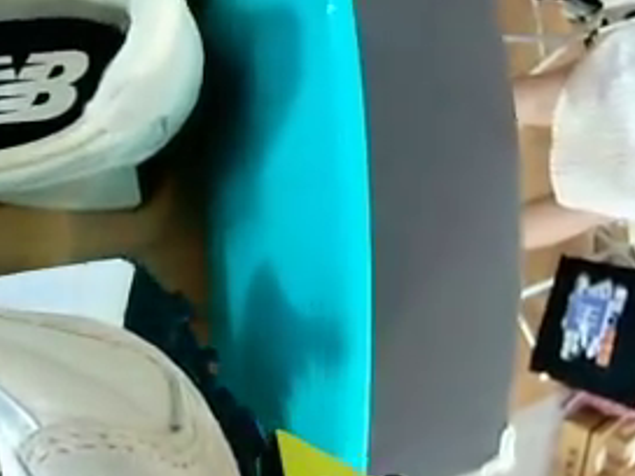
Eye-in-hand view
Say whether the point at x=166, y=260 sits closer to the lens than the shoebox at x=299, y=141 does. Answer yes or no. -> no
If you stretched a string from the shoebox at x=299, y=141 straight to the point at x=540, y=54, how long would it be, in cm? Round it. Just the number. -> 139
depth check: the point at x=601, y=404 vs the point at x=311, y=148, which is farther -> point at x=601, y=404
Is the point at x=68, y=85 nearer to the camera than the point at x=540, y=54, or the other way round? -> point at x=68, y=85
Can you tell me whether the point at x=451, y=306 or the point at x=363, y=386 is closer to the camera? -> point at x=363, y=386
